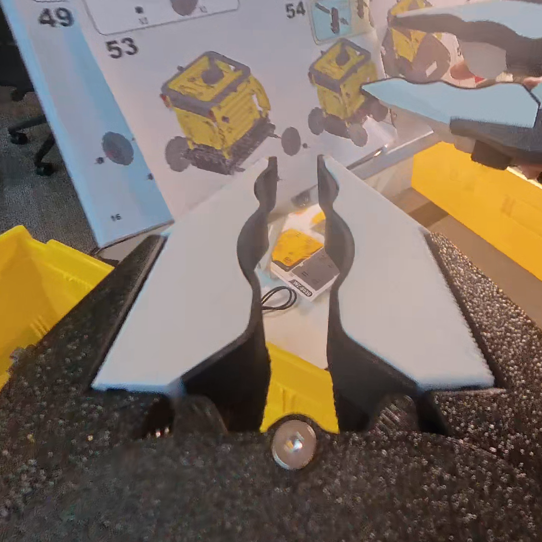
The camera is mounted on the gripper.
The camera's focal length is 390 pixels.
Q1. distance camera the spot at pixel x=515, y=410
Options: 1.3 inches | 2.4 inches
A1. 2.4 inches

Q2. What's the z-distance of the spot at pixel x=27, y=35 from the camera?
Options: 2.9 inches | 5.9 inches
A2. 5.9 inches

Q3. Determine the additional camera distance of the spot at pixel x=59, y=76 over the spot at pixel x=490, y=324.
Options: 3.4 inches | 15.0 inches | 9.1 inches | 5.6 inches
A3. 3.4 inches

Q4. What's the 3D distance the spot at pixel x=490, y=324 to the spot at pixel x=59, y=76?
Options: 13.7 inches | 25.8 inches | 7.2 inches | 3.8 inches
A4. 7.2 inches

